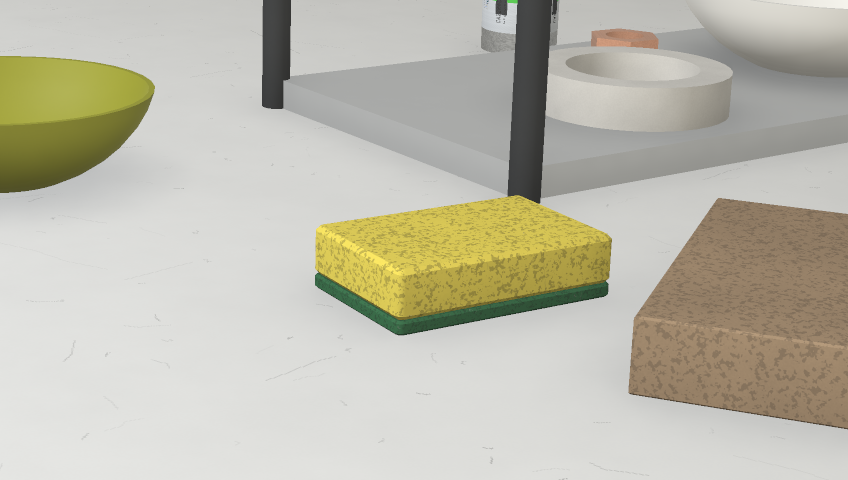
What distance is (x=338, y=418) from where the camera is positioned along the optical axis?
602mm

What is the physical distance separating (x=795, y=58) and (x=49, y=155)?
0.479 m

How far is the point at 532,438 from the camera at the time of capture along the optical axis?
592 millimetres

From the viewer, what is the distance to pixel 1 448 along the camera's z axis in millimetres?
569

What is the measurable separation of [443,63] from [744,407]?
0.513 m

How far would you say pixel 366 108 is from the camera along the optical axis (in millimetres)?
969

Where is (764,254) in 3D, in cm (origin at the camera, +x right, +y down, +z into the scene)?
(13.5, 0.6, 69.6)

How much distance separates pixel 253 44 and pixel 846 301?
0.649 metres

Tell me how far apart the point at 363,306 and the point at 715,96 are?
0.331 metres

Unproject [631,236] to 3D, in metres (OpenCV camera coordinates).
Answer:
(0.097, -0.002, 0.815)

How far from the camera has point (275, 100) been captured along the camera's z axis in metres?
1.031

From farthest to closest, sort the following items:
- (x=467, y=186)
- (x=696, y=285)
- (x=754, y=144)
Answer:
(x=754, y=144) > (x=467, y=186) > (x=696, y=285)

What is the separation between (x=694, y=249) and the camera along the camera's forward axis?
0.700 meters

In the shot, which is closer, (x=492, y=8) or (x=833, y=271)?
(x=833, y=271)

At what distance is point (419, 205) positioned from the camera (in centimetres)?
85.2

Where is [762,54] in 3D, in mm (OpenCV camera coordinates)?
(209, -114, 1080)

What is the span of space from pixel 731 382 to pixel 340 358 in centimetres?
14.5

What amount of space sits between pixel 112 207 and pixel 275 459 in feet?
0.962

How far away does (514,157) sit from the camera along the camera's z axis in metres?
0.852

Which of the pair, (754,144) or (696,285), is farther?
(754,144)

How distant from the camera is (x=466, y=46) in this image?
1231mm

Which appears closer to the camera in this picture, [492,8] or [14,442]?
[14,442]

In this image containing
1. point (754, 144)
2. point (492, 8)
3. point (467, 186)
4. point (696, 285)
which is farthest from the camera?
point (492, 8)
